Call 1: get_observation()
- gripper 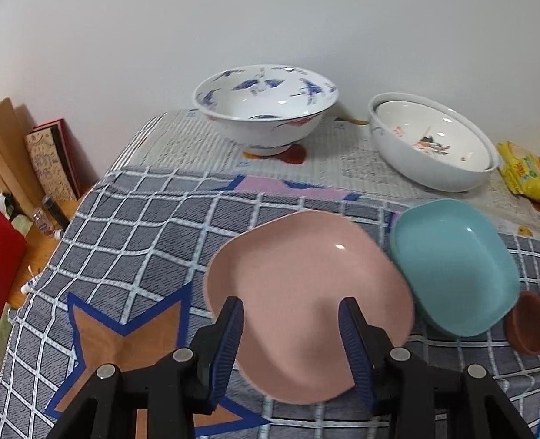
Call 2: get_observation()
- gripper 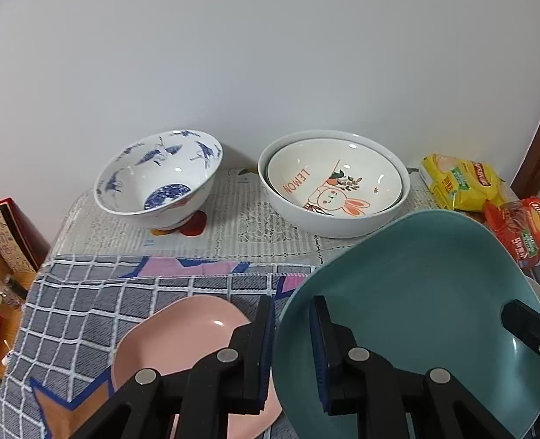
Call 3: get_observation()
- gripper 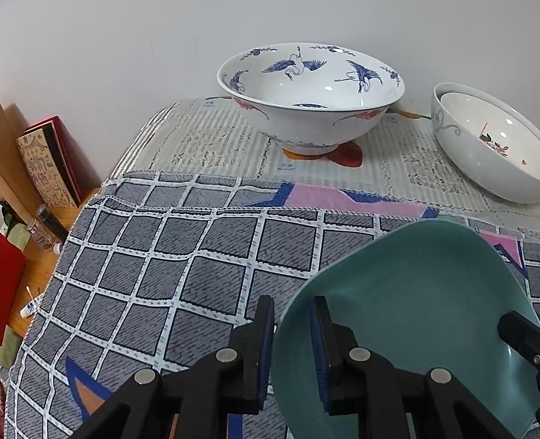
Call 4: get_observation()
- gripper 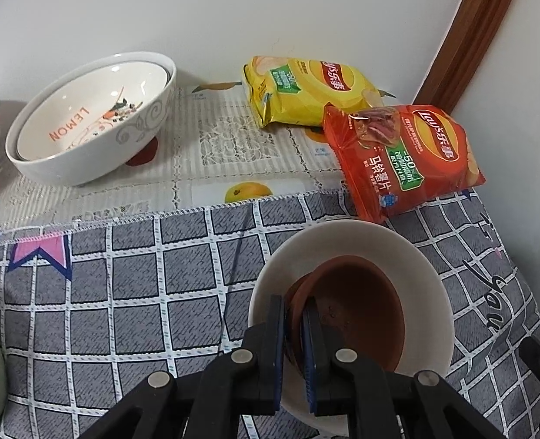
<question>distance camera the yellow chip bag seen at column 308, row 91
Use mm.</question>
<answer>261mm</answer>
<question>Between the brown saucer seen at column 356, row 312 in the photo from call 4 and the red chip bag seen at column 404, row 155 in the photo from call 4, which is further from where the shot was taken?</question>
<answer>The red chip bag</answer>
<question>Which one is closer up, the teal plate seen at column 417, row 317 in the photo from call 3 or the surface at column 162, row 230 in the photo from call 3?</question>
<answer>The teal plate seen at column 417, row 317 in the photo from call 3</answer>
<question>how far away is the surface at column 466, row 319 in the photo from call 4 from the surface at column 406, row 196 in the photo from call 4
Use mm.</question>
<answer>124mm</answer>
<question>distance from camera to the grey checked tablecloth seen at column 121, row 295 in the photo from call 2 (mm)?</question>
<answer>264mm</answer>
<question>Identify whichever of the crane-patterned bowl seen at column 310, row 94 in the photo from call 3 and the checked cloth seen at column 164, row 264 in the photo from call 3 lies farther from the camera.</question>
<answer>The crane-patterned bowl</answer>
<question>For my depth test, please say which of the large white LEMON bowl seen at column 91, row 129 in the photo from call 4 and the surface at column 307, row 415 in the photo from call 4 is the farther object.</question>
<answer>The large white LEMON bowl seen at column 91, row 129 in the photo from call 4</answer>
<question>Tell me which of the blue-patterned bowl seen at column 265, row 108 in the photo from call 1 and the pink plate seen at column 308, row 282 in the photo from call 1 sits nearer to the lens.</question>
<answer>The pink plate</answer>
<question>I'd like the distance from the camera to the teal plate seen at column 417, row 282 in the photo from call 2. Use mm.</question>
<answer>126mm</answer>
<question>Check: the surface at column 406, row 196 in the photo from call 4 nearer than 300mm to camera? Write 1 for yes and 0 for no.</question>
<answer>1</answer>
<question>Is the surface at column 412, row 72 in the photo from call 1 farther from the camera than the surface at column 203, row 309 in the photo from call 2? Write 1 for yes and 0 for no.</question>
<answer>1</answer>
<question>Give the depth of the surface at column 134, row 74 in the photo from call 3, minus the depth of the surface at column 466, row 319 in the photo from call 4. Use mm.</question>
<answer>167mm</answer>
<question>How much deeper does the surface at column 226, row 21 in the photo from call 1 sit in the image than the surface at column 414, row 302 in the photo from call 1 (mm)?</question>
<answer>139mm</answer>
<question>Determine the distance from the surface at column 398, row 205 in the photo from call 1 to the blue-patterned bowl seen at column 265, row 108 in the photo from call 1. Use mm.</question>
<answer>243mm</answer>
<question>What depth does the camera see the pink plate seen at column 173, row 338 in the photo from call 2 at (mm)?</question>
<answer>231mm</answer>
